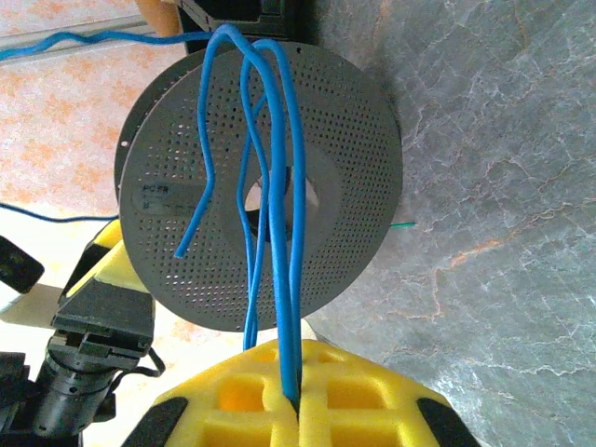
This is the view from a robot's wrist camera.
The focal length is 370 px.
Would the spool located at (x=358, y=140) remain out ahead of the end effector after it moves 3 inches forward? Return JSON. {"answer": true}
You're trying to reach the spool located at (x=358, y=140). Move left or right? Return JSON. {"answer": "right"}
